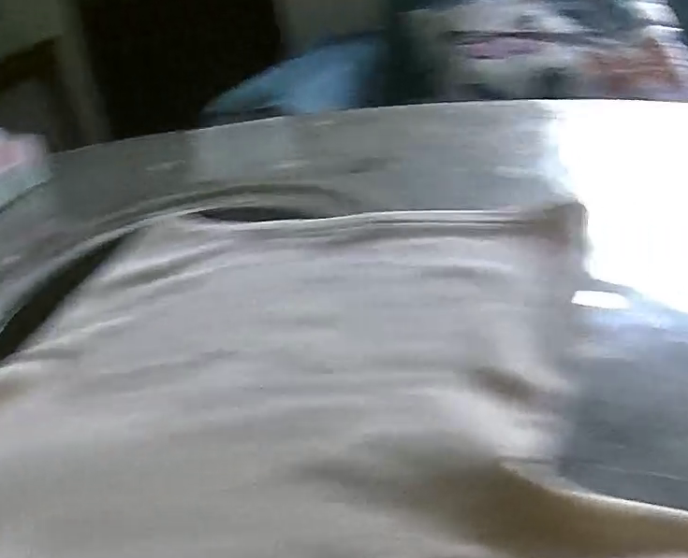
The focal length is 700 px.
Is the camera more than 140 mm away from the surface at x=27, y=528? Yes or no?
Yes
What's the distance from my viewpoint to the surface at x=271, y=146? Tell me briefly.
Looking through the camera, the surface at x=271, y=146 is about 611 mm away.
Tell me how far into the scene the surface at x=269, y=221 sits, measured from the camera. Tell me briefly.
The camera sees the surface at x=269, y=221 at a depth of 460 mm.
